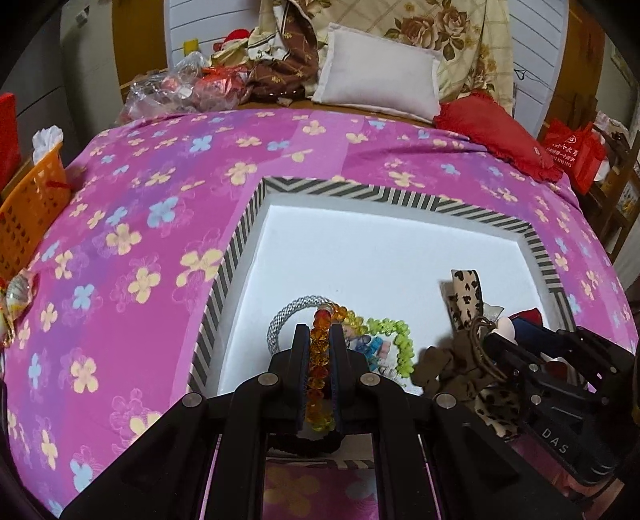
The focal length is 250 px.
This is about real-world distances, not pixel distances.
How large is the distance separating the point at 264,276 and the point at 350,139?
0.965ft

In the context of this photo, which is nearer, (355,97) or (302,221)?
(302,221)

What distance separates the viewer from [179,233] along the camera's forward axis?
0.224 m

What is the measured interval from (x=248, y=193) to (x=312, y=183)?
77 millimetres

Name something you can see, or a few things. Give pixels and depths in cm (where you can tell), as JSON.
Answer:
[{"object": "green bead bracelet", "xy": [403, 344]}, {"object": "amber bead bracelet", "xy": [320, 359]}, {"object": "silver woven bangle", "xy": [280, 315]}, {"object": "red cushion", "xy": [491, 131], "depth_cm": 45.9}, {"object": "orange basket", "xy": [32, 200]}, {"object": "white pillow", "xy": [376, 78], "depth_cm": 56.9}]

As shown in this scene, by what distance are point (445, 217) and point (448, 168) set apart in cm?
17.8

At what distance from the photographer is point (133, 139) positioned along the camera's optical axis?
0.393 metres

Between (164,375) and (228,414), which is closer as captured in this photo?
(228,414)

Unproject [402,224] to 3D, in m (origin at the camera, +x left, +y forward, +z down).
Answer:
(-0.086, 0.245, -0.047)

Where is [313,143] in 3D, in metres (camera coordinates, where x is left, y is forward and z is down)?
(0.012, 0.353, -0.199)

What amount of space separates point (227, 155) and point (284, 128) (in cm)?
13.5

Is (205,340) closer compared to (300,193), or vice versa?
(205,340)

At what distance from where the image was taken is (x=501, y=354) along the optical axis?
120mm

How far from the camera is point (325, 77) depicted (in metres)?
0.594

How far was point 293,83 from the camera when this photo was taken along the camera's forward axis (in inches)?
22.53

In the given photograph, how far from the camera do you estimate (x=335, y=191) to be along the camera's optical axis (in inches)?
9.16

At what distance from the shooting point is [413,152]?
35.9cm

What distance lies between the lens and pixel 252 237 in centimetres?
20.5
